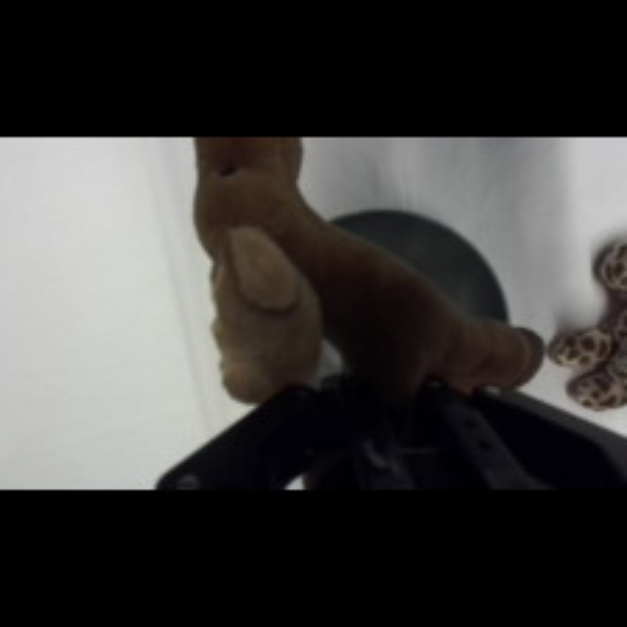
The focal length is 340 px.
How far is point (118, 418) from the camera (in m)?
0.33
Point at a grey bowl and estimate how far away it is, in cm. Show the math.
Pixel: (454, 267)
Opposite edges: (370, 211), (504, 302)
Apparent size = √((504 − 370)² + (302 − 211)²) = 162 px
Physical size ≈ 10.3 cm
Depth = focal length × physical size / apparent size = 340 × 10.3 / 162 = 21.6 cm
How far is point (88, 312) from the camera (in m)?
0.31
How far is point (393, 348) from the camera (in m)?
0.12
